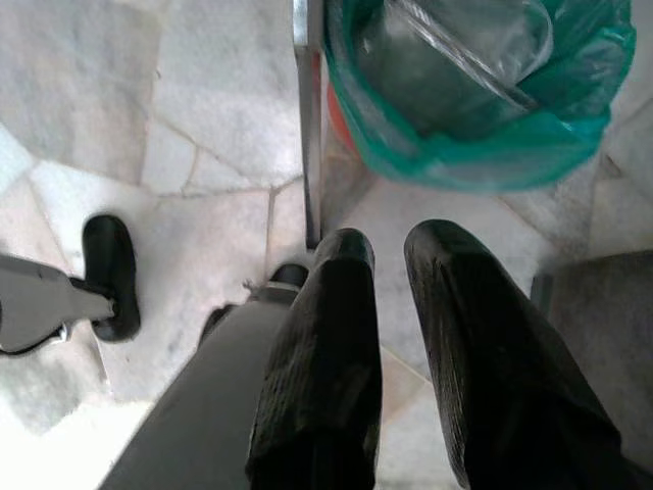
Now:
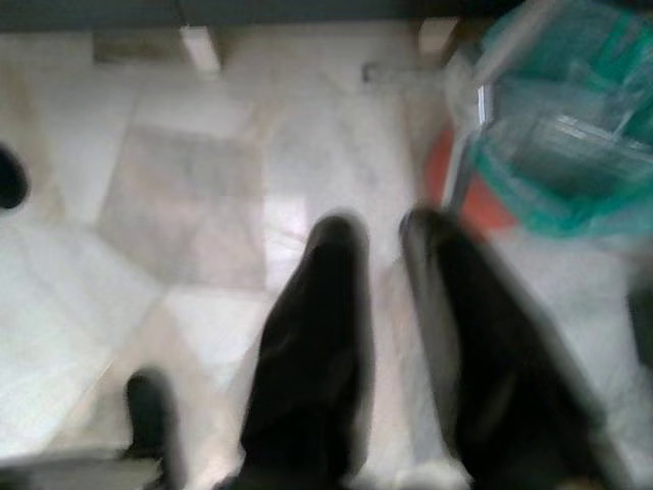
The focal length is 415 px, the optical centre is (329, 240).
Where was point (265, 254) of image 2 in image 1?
[147, 147]
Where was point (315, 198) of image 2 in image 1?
[213, 95]
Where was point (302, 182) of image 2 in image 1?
[202, 73]
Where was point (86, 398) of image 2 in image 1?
out of view
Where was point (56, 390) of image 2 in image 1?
out of view
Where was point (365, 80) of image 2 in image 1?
out of view
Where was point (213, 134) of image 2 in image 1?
out of view
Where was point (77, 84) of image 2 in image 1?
out of view
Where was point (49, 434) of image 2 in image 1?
out of view
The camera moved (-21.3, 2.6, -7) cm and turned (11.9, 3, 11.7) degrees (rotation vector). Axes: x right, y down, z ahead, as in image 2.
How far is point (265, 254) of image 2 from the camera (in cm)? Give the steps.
In image 1: (147, 147)
Lens distortion: small
With the camera's turn undone = (147, 147) rotated by (-11.9, -3, -11.7) degrees = (117, 274)
Disparity in x = 117 - 265 = -148 px
Pixels from centre = 117 - 329 = -212 px
Depth = (focal length × move right - pixels from centre × move ahead) / disparity = (415 × (-21.3) - (-212) × (-7)) / (-148) = (-8839.5 - 1484) / (-148) = -10323.5 / (-148) = 69.8 cm
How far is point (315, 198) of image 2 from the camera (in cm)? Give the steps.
In image 1: (213, 95)
Lens distortion: small
With the camera's turn undone = (213, 95) rotated by (-11.9, -3, -11.7) degrees = (177, 212)
Disparity in x = 177 - 315 = -138 px
Pixels from centre = 177 - 329 = -152 px
Depth = (focal length × move right - pixels from centre × move ahead) / disparity = (415 × (-21.3) - (-152) × (-7)) / (-138) = (-8839.5 - 1064) / (-138) = -9903.5 / (-138) = 71.8 cm
